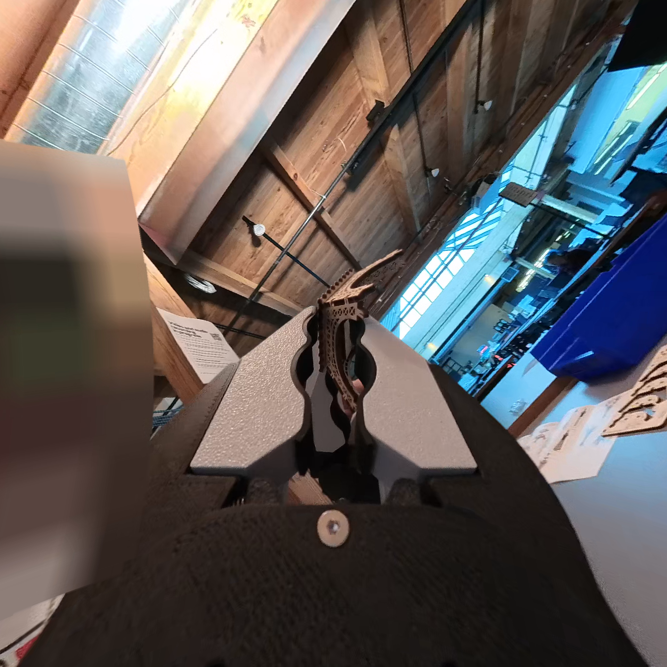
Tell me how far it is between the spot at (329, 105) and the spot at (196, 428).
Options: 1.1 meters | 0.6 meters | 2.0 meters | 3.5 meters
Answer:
3.5 meters
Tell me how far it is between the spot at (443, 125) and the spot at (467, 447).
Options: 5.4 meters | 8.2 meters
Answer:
5.4 meters
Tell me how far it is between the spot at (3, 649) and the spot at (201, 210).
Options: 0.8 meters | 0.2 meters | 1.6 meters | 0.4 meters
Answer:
1.6 meters
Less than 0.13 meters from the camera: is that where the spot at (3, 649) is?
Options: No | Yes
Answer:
No
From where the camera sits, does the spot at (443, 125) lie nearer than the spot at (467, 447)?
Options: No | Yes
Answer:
No
